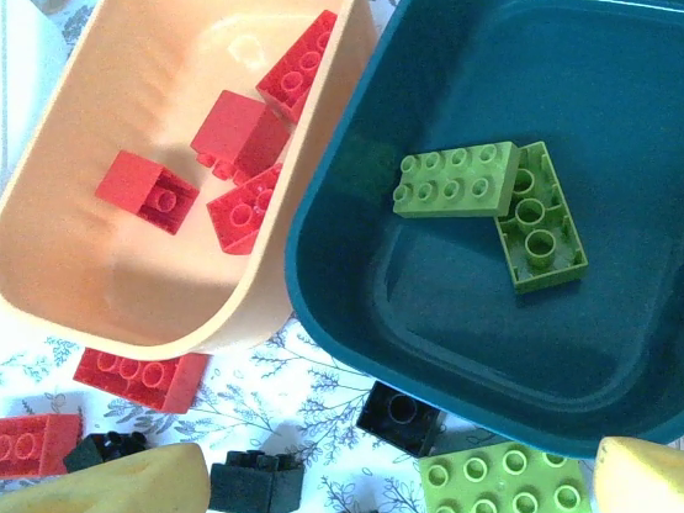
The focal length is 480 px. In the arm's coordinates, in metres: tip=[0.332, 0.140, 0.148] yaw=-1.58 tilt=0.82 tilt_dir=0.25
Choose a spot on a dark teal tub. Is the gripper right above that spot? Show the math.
Dark teal tub: at (651, 88)
Where the gripper would land: (473, 459)
Offset right in the image ~ 0.101 m
Offset up in the image ~ 0.173 m
Image right, in the arm's axes = (cos(yaw), sin(yaw)) = (cos(-1.58), sin(-1.58)) = (-0.009, -1.000)
Image up, in the arm's axes = (-sin(yaw), cos(yaw)) = (1.000, -0.009)
Move = offset right * image right + offset up * image up = 0.101 * (-0.009, -1.000) + 0.173 * (1.000, -0.009) = (0.172, -0.103) m
New position = tip + move = (0.332, 0.140) + (0.172, -0.103) = (0.504, 0.037) m
Length of the move = sqrt(0.172**2 + (-0.103)**2) = 0.200 m
Lined up (within 0.02 m)? 0.200 >= 0.02, so no
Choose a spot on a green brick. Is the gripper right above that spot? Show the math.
Green brick: at (508, 485)
Where the gripper would land: (473, 459)
Offset right in the image ~ 0.013 m
Offset up in the image ~ -0.010 m
Image right, in the arm's axes = (cos(yaw), sin(yaw)) = (cos(-1.58), sin(-1.58)) = (-0.009, -1.000)
Image up, in the arm's axes = (-sin(yaw), cos(yaw)) = (1.000, -0.009)
Move = offset right * image right + offset up * image up = 0.013 * (-0.009, -1.000) + (-0.010) * (1.000, -0.009) = (-0.010, -0.013) m
New position = tip + move = (0.332, 0.140) + (-0.010, -0.013) = (0.322, 0.127) m
Length of the move = sqrt((-0.010)**2 + (-0.013)**2) = 0.016 m
Lined up (within 0.02 m)? 0.016 < 0.02, so yes
